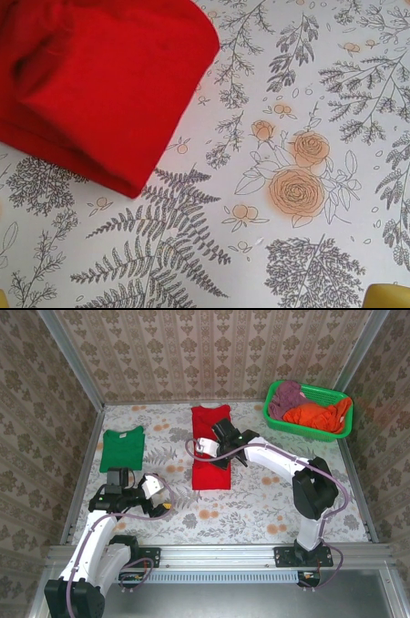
| end effector approach distance the red t-shirt @ 103,82 (inches) | 6.6 |
| lateral correction for the red t-shirt @ 103,82 | left |
| TCP vertical move in camera frame for the red t-shirt @ 103,82 | up |
